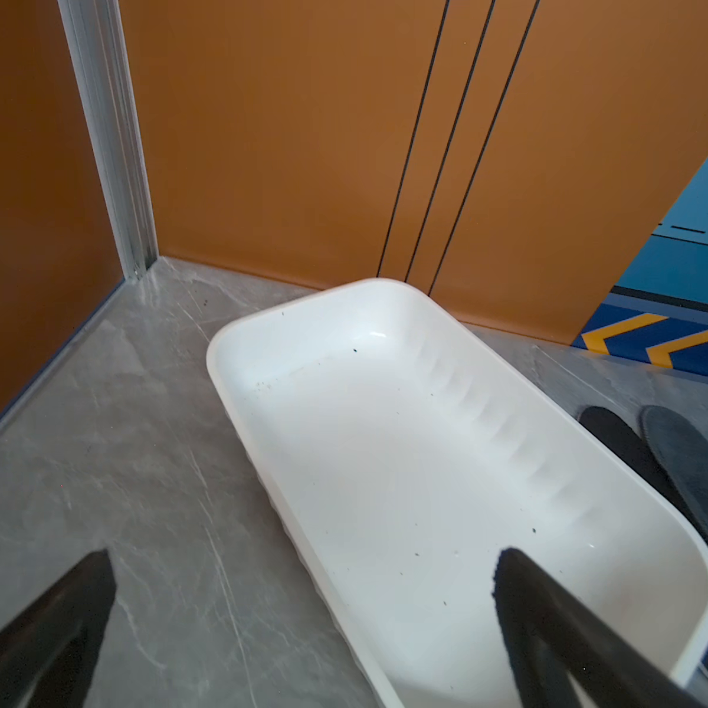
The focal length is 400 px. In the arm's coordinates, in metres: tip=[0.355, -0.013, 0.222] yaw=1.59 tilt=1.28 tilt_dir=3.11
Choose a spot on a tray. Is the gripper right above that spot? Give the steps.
Tray: at (423, 463)
Spot straight below the gripper: (254, 704)
Gap right in the image ≈ 0.139 m
Gap up in the image ≈ 0.161 m
Image right, in the arm's axes = (cos(yaw), sin(yaw)) = (cos(1.59), sin(1.59)) = (-0.019, 1.000)
Image up, in the arm's axes = (-sin(yaw), cos(yaw)) = (-1.000, -0.019)
Move = gap right × image right + gap up × image up = 0.139 × (-0.019, 1.000) + 0.161 × (-1.000, -0.019) = (-0.164, 0.136) m
New position = tip + move = (0.355, -0.013) + (-0.164, 0.136) = (0.191, 0.123) m
Length of the move = √((-0.164)² + 0.136²) = 0.213 m
Lined up (within 0.02 m)? 0.213 ≥ 0.02, so no
